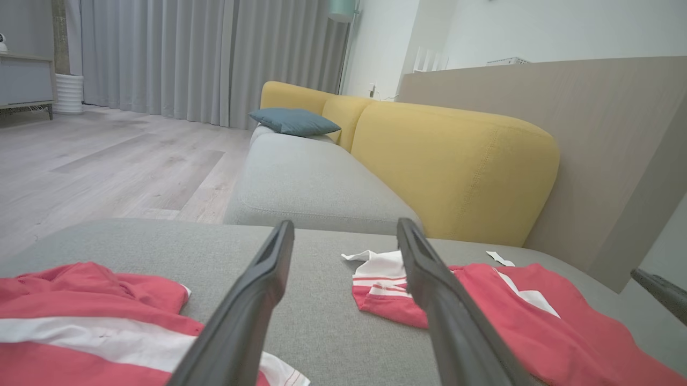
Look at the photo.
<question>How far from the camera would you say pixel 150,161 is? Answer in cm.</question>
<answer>about 168.8 cm</answer>
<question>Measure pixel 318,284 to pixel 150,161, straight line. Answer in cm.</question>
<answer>about 186.8 cm</answer>
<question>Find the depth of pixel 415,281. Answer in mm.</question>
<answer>about 81 mm</answer>
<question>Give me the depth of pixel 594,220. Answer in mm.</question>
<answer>about 673 mm</answer>
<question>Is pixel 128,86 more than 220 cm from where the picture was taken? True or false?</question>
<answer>true</answer>
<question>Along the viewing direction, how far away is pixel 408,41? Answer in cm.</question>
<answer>about 177.7 cm</answer>
